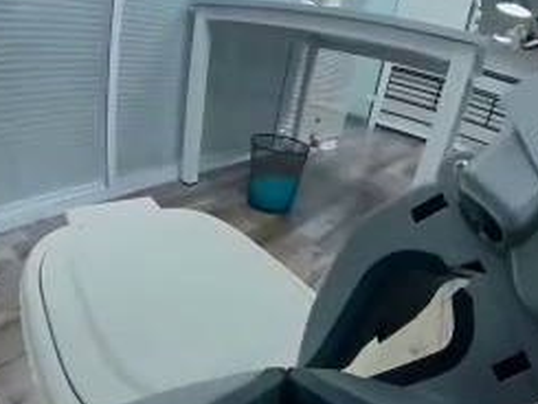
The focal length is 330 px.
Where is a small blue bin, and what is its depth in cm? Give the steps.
Position in the image: (277, 172)
Edges: (248, 169), (300, 177)
Size in the image = √((300 - 248)² + (177 - 169)²) = 53 px
Real size ≈ 21.1 cm
Distance = focal length · real size / size in the image = 330 · 21.1 / 53 = 131.4 cm
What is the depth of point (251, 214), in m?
1.281
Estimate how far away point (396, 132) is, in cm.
374.2
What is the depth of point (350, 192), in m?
1.704
